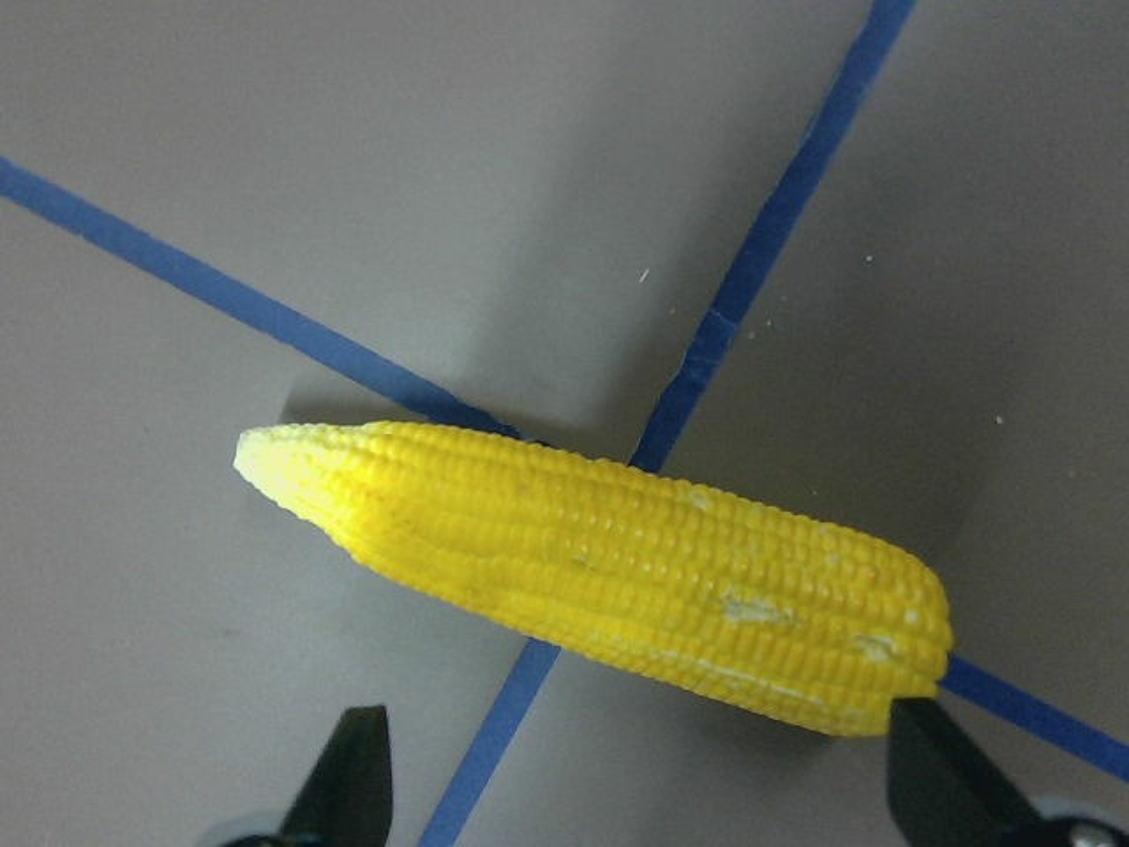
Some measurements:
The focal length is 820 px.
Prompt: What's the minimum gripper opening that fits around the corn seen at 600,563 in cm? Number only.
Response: 4.7

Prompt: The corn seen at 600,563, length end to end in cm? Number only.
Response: 18.2

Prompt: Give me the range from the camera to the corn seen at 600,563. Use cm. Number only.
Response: 19.1

